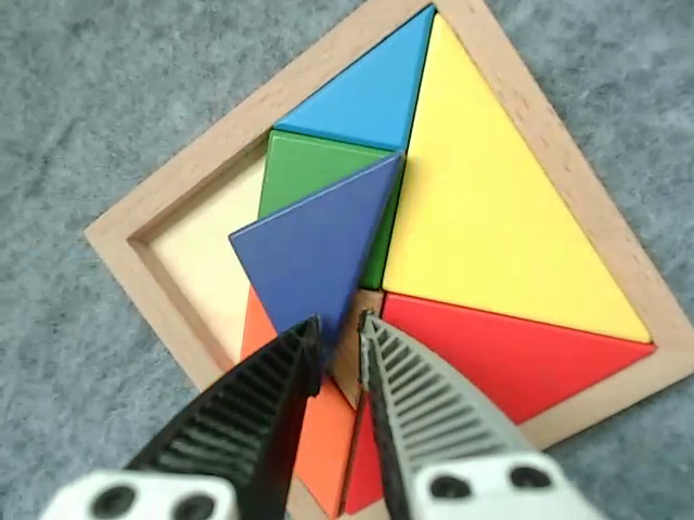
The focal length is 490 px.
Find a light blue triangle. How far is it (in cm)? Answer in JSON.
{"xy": [364, 92], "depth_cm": 12.0}
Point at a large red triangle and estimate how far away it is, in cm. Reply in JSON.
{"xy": [521, 353], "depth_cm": 12.6}
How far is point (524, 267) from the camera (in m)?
0.122
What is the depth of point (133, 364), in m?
0.154
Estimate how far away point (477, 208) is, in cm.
12.1
